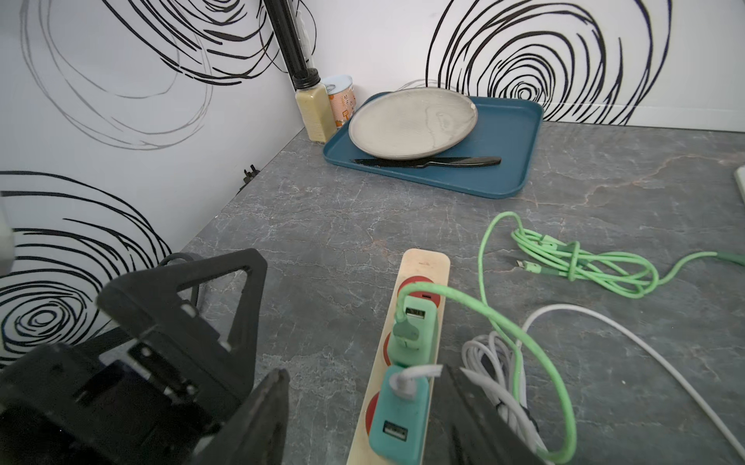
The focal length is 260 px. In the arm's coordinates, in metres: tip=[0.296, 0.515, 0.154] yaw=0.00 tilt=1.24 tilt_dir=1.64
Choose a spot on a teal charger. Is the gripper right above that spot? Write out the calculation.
Teal charger: at (397, 418)
Where the gripper would land: (386, 415)
Error right in the image ≈ 0.006 m
Error up in the image ≈ -0.001 m
Image right, in the arm's axes = (cos(yaw), sin(yaw)) = (cos(0.00), sin(0.00)) = (1.000, 0.000)
Image up, in the arm's axes = (-sin(yaw), cos(yaw)) = (0.000, 1.000)
Move = error right × image right + error up × image up = 0.006 × (1.000, 0.000) + (-0.001) × (0.000, 1.000) = (0.006, -0.001) m
Goal = tip + move = (0.296, 0.515) + (0.006, -0.001) = (0.302, 0.514) m
Distance to move = √(0.006² + (-0.001)²) = 0.006 m
Lined up (within 0.02 m)? 0.006 < 0.02, so yes
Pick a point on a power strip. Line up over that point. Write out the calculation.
Power strip: at (424, 269)
Where the gripper would land: (386, 415)
Error right in the image ≈ 0.035 m
Error up in the image ≈ 0.117 m
Image right, in the arm's axes = (cos(yaw), sin(yaw)) = (cos(0.00), sin(0.00)) = (1.000, 0.000)
Image up, in the arm's axes = (-sin(yaw), cos(yaw)) = (0.000, 1.000)
Move = error right × image right + error up × image up = 0.035 × (1.000, 0.000) + 0.117 × (0.000, 1.000) = (0.035, 0.117) m
Goal = tip + move = (0.296, 0.515) + (0.035, 0.117) = (0.331, 0.632) m
Distance to move = √(0.035² + 0.117²) = 0.122 m
Lined up before moving (within 0.02 m)? 0.122 ≥ 0.02, so no
